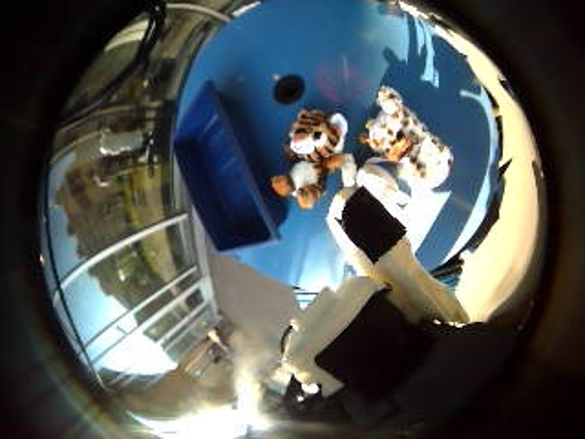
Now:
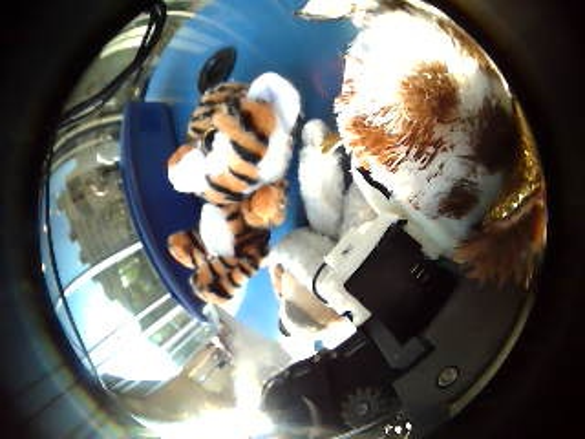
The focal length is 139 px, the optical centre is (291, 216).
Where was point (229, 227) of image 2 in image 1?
[314, 171]
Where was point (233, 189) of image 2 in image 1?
[322, 154]
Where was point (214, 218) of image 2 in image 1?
[307, 167]
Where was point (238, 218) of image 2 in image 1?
[320, 167]
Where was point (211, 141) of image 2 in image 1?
[319, 135]
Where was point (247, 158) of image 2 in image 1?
[332, 143]
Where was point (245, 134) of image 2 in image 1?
[332, 135]
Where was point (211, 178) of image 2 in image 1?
[316, 148]
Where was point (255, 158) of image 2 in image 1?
[334, 144]
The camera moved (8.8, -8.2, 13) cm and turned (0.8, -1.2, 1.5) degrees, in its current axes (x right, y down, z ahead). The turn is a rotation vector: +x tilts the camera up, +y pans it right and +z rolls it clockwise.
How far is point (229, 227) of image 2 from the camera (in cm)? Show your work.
In image 1: (314, 171)
Lens distortion: small
With the camera's turn undone = (314, 171) rotated by (-0.8, 1.2, -1.5) degrees = (316, 172)
Parallax in x = 316 - 229 = 87 px
Pixels from centre = 316 - 291 = 25 px
Depth = (focal length × move right - pixels from centre × move ahead) / parallax = (139 × 8.8 - 25 × 13) / 87 = (1223.2 - 325) / 87 = 898.2 / 87 = 10.3 cm
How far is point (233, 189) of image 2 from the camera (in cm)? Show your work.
In image 1: (322, 154)
Lens distortion: small
With the camera's turn undone = (322, 154) rotated by (-0.8, 1.2, -1.5) degrees = (323, 155)
Parallax in x = 323 - 233 = 90 px
Pixels from centre = 323 - 291 = 32 px
Depth = (focal length × move right - pixels from centre × move ahead) / parallax = (139 × 8.8 - 32 × 13) / 90 = (1223.2 - 416) / 90 = 807.2 / 90 = 9.0 cm
